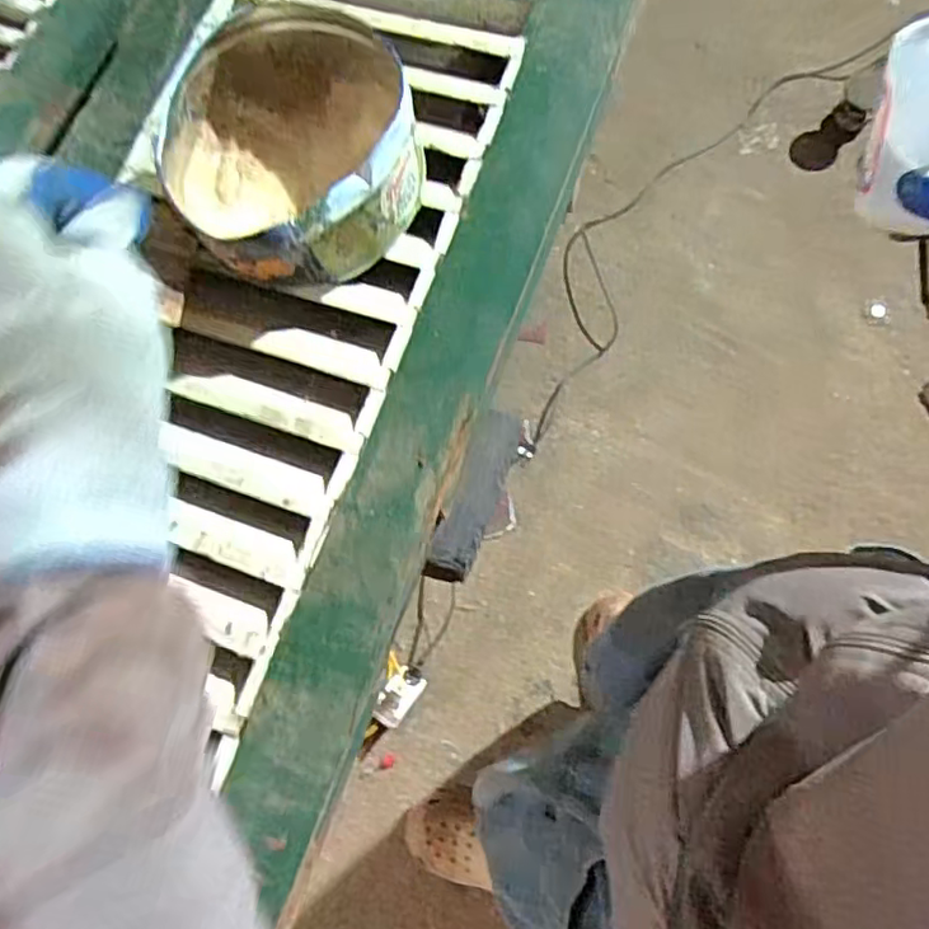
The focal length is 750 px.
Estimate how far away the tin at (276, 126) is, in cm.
44.4
